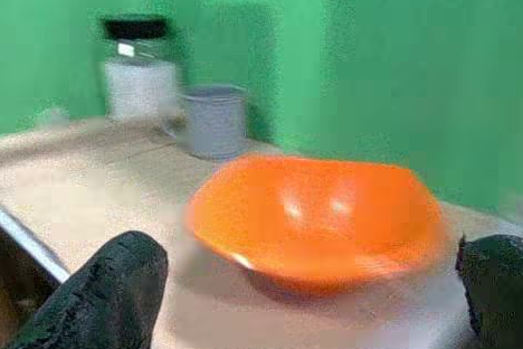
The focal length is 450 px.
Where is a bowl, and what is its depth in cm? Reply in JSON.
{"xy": [311, 223], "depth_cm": 41.1}
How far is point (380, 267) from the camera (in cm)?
27.8
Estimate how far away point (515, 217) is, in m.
0.433
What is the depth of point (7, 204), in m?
0.482
